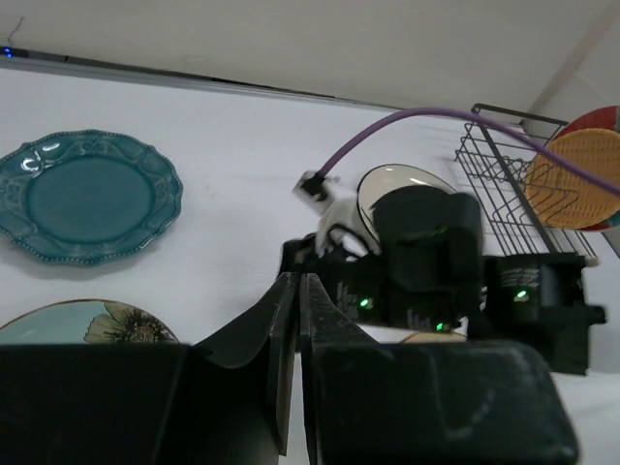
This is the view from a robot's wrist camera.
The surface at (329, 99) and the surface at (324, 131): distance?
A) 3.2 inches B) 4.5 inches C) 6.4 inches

B

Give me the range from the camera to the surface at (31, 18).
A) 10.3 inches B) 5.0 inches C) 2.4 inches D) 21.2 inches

D

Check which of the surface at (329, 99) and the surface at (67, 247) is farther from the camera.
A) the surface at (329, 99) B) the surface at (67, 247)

A

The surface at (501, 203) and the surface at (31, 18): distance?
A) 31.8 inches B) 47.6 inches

A

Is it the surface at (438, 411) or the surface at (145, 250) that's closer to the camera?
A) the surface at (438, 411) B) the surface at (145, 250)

A

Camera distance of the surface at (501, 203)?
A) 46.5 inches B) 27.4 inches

B

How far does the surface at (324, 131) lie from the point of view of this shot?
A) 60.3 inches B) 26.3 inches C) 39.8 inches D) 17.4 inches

B

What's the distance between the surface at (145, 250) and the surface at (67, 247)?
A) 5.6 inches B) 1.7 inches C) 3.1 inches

C

